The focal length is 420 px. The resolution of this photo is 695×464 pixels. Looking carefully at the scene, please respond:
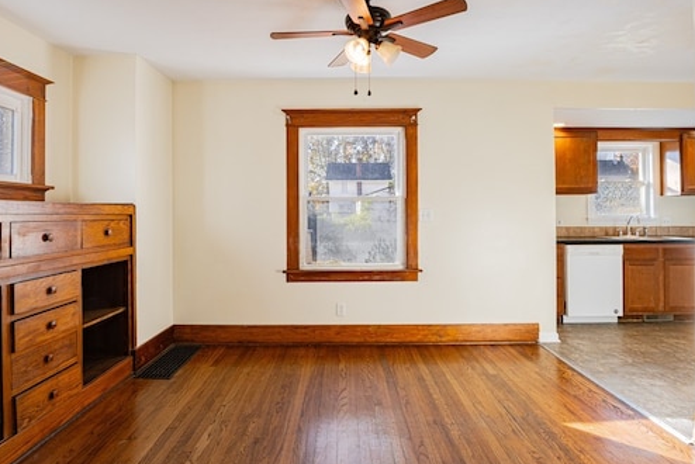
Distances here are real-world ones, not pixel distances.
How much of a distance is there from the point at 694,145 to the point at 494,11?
13.9 ft

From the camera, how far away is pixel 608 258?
459 cm

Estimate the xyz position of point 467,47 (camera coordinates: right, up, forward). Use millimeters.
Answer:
(893, 1377, 3053)

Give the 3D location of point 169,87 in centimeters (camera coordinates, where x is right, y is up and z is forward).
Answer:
(-165, 134, 382)

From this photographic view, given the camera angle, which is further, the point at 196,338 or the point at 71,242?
the point at 196,338

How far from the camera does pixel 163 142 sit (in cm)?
372

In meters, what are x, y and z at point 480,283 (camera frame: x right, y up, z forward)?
(1.24, -0.48, 3.92)

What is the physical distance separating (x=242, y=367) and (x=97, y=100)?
2378 mm

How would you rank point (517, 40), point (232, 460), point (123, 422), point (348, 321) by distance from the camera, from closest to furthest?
1. point (232, 460)
2. point (123, 422)
3. point (517, 40)
4. point (348, 321)

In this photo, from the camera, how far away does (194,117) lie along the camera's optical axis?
390cm

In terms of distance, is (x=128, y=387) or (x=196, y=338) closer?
(x=128, y=387)

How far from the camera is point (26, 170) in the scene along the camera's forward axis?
9.33 ft

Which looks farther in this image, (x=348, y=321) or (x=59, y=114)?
(x=348, y=321)

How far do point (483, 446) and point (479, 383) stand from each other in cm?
85

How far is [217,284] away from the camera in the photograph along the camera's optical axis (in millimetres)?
3938

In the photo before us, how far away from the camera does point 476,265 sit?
3920mm

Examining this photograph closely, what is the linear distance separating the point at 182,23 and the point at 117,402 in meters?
2.50

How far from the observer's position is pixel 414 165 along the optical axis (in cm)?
387

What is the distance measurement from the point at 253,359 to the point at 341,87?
2530 millimetres

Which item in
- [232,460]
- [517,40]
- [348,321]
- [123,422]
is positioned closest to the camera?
[232,460]

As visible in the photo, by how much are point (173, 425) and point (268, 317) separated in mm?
1535

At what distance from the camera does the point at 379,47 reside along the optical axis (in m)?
2.29

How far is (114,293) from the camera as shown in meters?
3.18
